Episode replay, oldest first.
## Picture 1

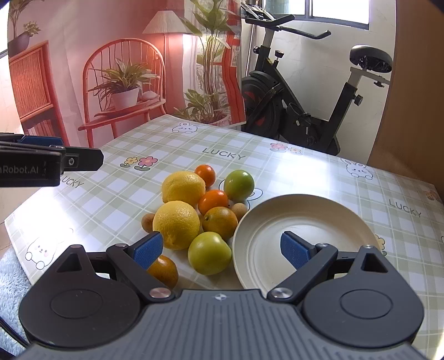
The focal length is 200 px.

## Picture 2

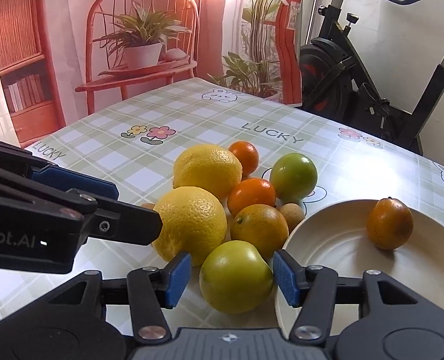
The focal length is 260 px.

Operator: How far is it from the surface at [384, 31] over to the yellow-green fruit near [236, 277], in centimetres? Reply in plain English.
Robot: The actual distance between the surface at [384, 31] and the yellow-green fruit near [236, 277] is close to 140.5 cm.
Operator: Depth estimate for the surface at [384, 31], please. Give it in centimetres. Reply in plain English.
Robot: Measured from the camera, the surface at [384, 31] is 98.2 cm away.
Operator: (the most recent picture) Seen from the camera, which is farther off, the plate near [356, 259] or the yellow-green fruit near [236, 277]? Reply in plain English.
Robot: For the plate near [356, 259] versus the yellow-green fruit near [236, 277], the deeper object is the plate.
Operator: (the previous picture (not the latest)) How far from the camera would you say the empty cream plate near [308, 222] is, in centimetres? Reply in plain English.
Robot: The estimated depth of the empty cream plate near [308, 222] from the camera is 27.5 cm.
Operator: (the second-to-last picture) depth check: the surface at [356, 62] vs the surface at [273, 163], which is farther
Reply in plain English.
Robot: In terms of distance to the camera, between the surface at [356, 62] and the surface at [273, 163] the larger belongs to the surface at [356, 62].
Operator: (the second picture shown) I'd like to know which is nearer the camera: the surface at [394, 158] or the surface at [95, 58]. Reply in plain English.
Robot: Out of the surface at [394, 158] and the surface at [95, 58], closest to the camera is the surface at [394, 158].
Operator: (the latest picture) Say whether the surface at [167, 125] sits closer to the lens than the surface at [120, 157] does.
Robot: no
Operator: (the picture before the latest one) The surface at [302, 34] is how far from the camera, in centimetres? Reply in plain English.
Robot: Looking through the camera, the surface at [302, 34] is about 95.1 cm away.
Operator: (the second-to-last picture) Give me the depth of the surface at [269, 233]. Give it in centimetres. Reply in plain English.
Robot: In camera coordinates, the surface at [269, 233] has a depth of 26.0 cm.
